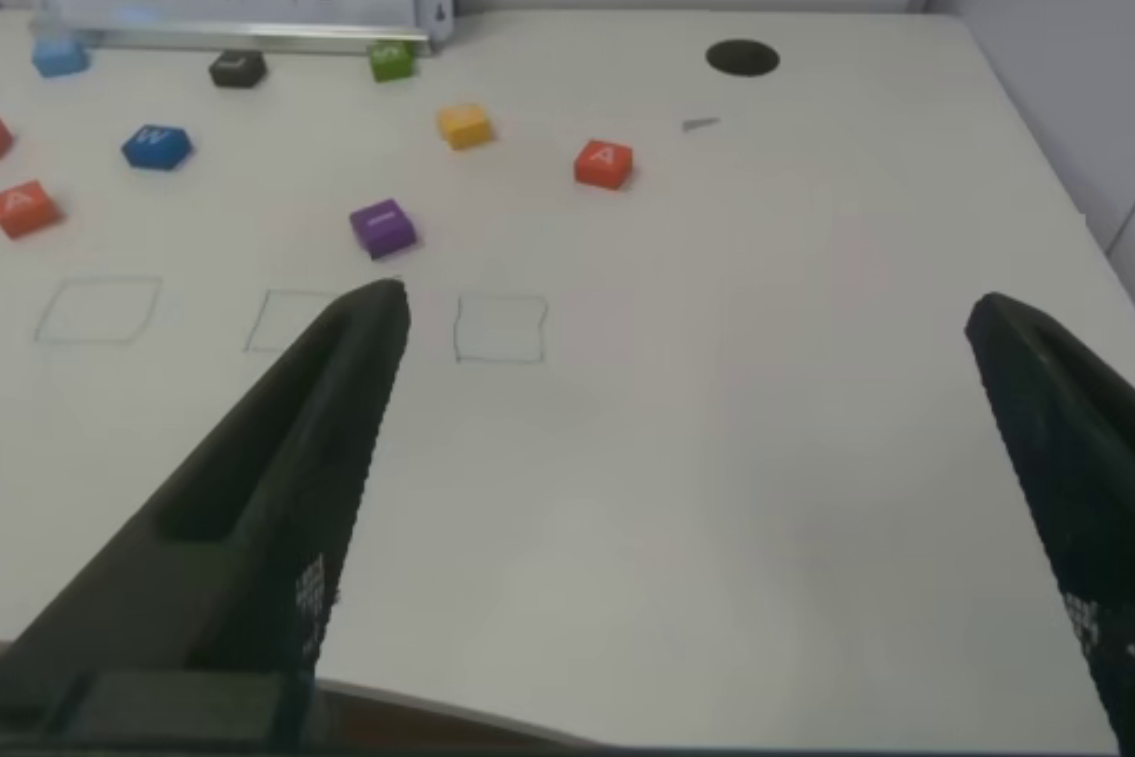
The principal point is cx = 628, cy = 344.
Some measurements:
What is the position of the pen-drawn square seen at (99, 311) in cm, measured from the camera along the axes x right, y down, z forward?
-29.8, -1.9, 42.7
